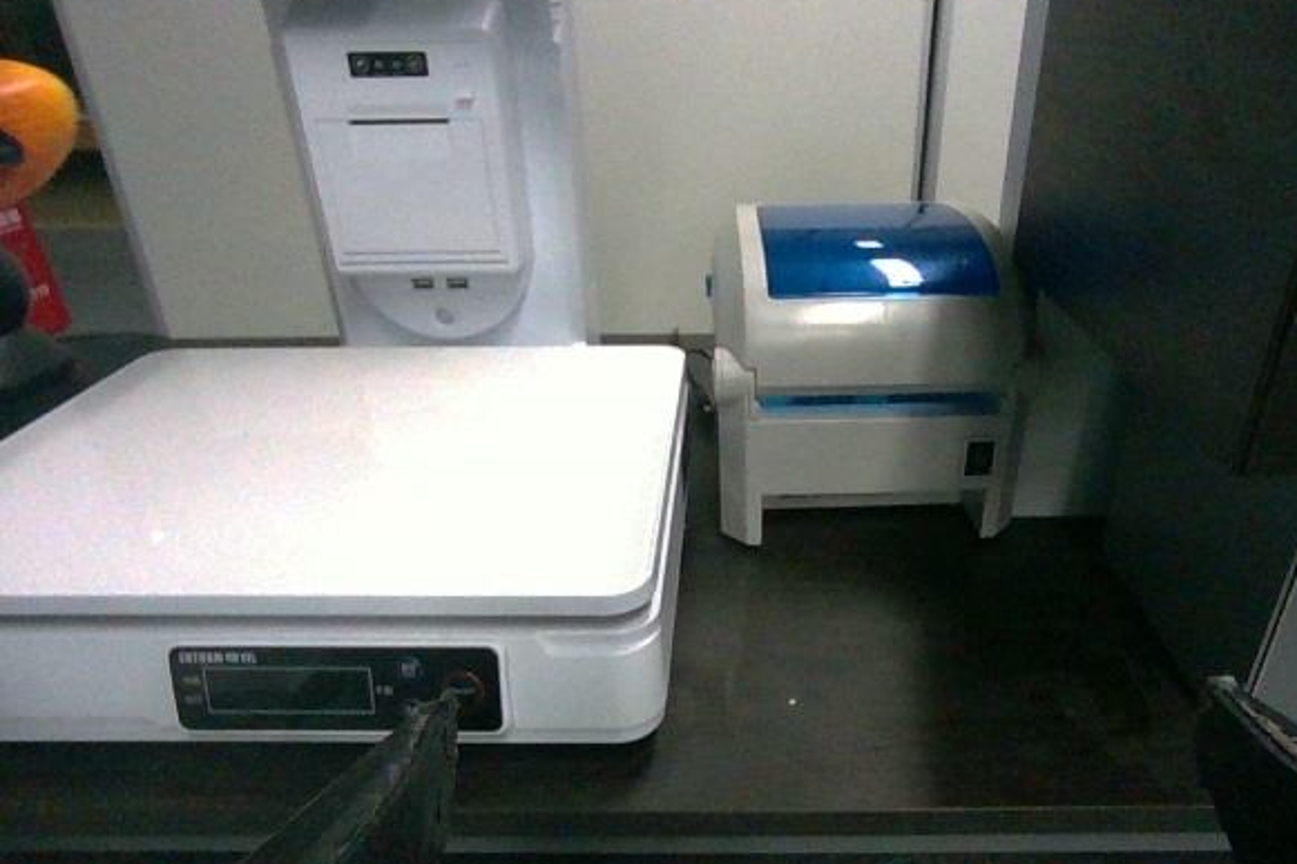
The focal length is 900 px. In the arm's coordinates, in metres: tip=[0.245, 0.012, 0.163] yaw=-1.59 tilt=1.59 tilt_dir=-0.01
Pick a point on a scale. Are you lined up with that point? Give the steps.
Scale: pixel (226, 603)
Going straight down, the gripper lands: below the picture
Gap right in the picture ~ -0.204 m
Gap up in the picture ~ 0.202 m
Picture right, in the arm's axes = (cos(yaw), sin(yaw)) = (cos(-1.59), sin(-1.59)) = (-0.019, -1.000)
Picture up, in the arm's axes = (-sin(yaw), cos(yaw)) = (1.000, -0.019)
Move = gap right * picture right + gap up * picture up = -0.204 * (-0.019, -1.000) + 0.202 * (1.000, -0.019) = (0.206, 0.200) m
New position = tip + move = (0.245, 0.012) + (0.206, 0.200) = (0.451, 0.212) m
Distance to move = sqrt(0.206**2 + 0.200**2) = 0.287 m
Lined up (within 0.02 m)? 0.287 >= 0.02, so no
